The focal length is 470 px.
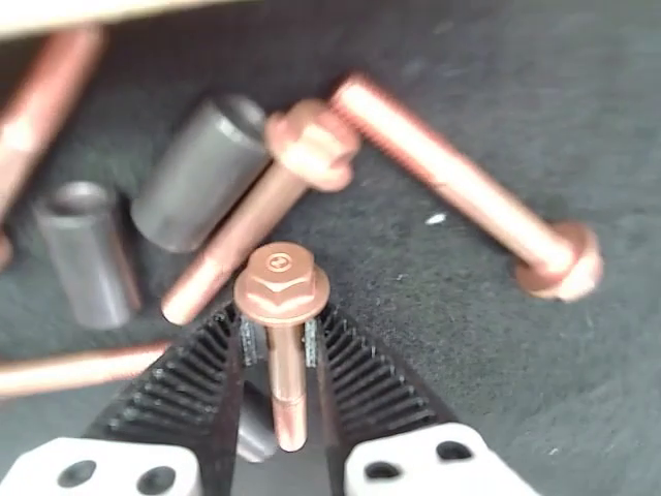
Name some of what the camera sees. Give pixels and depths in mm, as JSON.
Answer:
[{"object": "bolt", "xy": [282, 284], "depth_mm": 109}]

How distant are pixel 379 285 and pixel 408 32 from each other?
0.249ft

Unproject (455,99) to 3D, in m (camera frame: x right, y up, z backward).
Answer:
(0.034, 0.036, -0.119)

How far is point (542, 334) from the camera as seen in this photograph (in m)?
0.158

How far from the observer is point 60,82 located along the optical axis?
0.376 feet

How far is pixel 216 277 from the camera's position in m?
0.140

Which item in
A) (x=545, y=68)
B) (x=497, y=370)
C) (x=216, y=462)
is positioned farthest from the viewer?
(x=497, y=370)

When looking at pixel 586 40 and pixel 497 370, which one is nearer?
pixel 586 40

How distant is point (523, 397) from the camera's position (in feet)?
0.573

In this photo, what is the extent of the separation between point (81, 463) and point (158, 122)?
3.47 inches

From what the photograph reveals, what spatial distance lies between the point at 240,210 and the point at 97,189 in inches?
1.63

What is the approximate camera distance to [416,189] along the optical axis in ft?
0.440

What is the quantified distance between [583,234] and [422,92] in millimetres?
61

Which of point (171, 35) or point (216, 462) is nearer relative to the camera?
point (216, 462)

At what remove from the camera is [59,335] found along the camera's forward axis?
0.166 metres

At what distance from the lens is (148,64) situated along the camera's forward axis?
12.1 centimetres

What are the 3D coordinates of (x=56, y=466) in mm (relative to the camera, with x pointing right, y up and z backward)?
(-39, -33, -69)

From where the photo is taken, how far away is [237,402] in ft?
0.344
